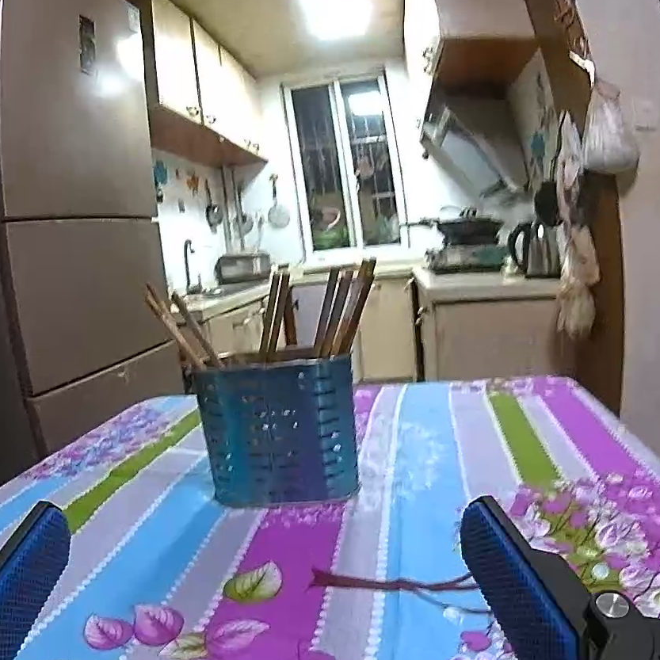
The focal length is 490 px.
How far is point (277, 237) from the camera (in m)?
3.496
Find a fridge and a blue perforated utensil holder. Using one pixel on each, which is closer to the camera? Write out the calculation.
Fridge: pixel (16, 110), depth ~ 80.5 cm
Blue perforated utensil holder: pixel (280, 429), depth ~ 44.0 cm
Compare the depths: 44.0 < 80.5
Answer: blue perforated utensil holder
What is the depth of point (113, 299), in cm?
112.0
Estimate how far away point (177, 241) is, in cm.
276.7
